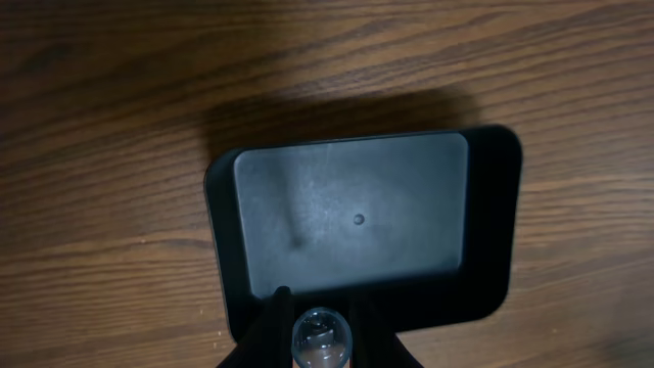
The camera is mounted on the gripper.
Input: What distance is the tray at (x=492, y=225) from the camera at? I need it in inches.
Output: It's 8.8in away.
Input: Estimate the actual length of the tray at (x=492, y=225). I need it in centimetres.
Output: 18.3cm.
